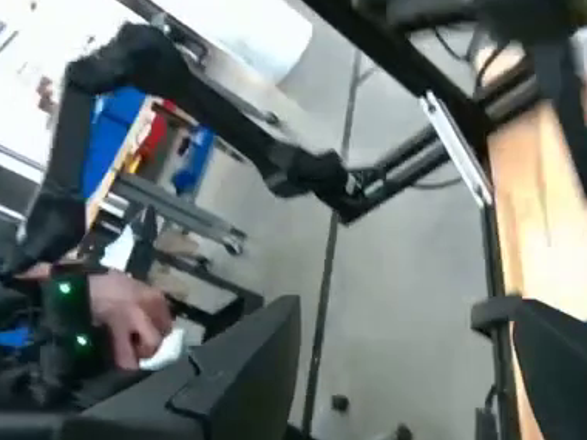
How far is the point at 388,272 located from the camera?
217.1 cm

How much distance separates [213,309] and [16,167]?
2.717 m

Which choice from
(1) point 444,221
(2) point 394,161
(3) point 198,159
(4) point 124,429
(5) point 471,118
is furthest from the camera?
(3) point 198,159

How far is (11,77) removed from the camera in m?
4.536

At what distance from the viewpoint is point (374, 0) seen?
7.20 inches

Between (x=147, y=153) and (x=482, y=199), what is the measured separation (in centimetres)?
385.8

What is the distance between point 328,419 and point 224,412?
6.888ft

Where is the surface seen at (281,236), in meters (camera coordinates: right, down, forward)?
(-0.063, 0.112, 3.306)

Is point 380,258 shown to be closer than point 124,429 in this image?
No

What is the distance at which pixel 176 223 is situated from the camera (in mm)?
3614

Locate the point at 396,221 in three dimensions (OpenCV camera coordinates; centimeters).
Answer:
(48.8, 0.7, 232.5)

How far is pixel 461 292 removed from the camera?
1750 millimetres

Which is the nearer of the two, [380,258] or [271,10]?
[380,258]

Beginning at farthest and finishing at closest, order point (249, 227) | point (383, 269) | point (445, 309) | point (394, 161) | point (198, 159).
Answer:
point (198, 159), point (249, 227), point (383, 269), point (445, 309), point (394, 161)

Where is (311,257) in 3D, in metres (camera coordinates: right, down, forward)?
(0.109, 0.210, 2.843)

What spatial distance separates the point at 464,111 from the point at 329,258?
2.071 meters

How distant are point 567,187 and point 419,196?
1.817m

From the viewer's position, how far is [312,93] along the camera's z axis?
402.4cm

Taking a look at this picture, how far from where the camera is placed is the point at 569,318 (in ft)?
0.278

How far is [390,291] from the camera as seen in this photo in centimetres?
208.9

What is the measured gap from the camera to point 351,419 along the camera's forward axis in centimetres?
188.8

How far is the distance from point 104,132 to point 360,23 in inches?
129.69

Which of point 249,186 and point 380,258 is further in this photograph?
point 249,186
